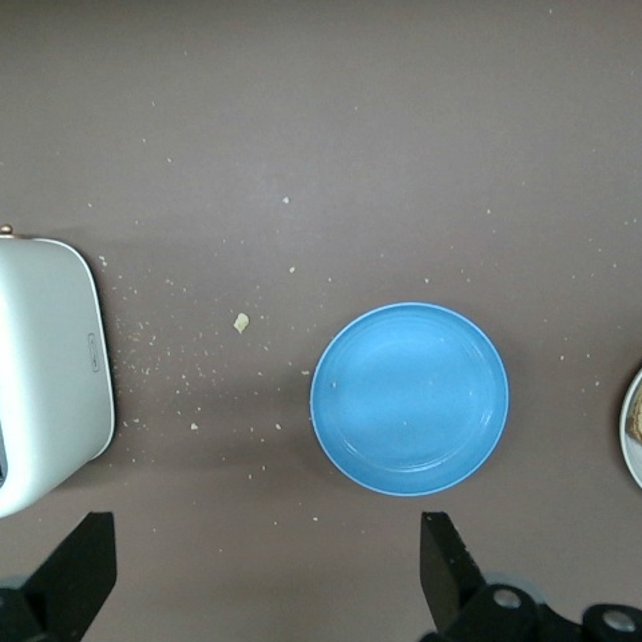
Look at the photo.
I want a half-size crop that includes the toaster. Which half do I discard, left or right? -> right
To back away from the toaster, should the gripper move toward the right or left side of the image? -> right
